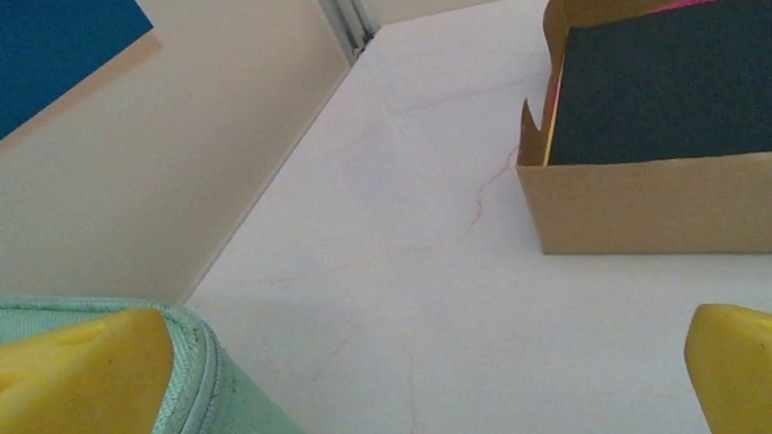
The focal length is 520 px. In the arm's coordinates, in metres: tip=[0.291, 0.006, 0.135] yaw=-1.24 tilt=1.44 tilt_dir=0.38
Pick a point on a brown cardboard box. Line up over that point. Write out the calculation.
Brown cardboard box: at (680, 209)
Where the gripper would land: below the picture
Error right in the picture ≈ 0.081 m
Error up in the picture ≈ 0.102 m
Picture right, in the arm's axes = (cos(yaw), sin(yaw)) = (cos(-1.24), sin(-1.24)) = (0.325, -0.946)
Picture up, in the arm's axes = (-sin(yaw), cos(yaw)) = (0.946, 0.325)
Move = error right × picture right + error up × picture up = 0.081 × (0.325, -0.946) + 0.102 × (0.946, 0.325) = (0.123, -0.043) m
Target = tip + move = (0.291, 0.006) + (0.123, -0.043) = (0.414, -0.037) m
Distance to move = √(0.123² + (-0.043)²) = 0.130 m
Lined up to begin with (within 0.02 m)? 0.130 ≥ 0.02, so no
